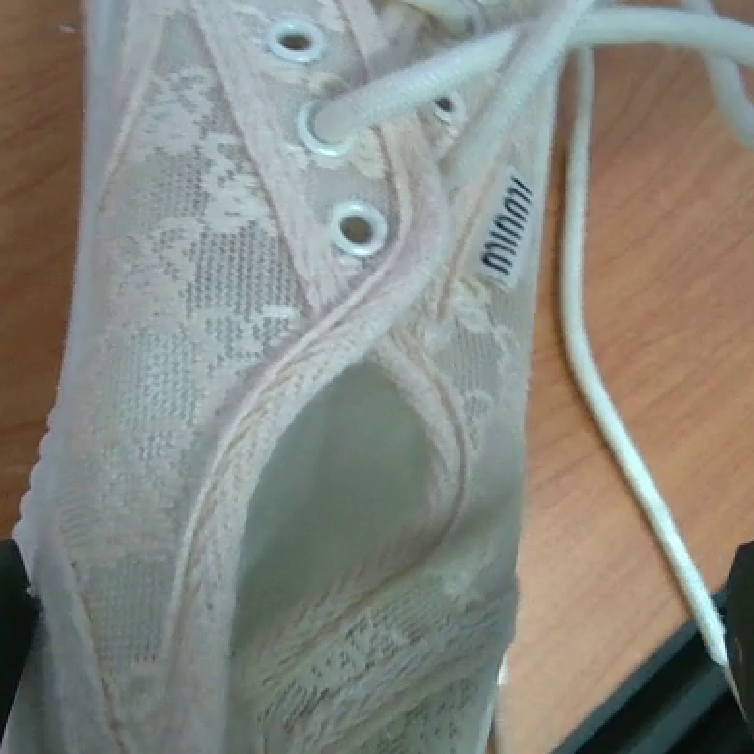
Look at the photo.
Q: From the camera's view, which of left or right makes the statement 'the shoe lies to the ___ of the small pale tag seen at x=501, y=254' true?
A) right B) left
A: B
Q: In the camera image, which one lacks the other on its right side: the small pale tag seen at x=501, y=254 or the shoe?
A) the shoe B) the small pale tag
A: B
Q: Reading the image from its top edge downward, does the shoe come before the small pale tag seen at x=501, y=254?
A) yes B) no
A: B
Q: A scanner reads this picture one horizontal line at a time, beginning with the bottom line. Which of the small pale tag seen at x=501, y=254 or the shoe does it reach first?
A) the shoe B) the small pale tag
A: A
